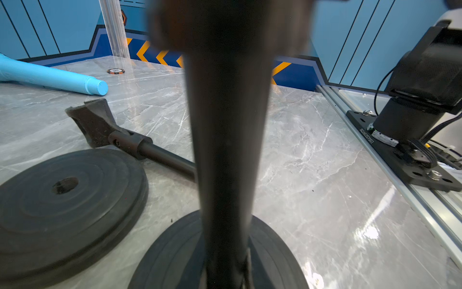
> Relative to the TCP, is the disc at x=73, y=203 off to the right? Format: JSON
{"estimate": false}
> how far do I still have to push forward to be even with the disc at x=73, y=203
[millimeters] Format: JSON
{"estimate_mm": 25}
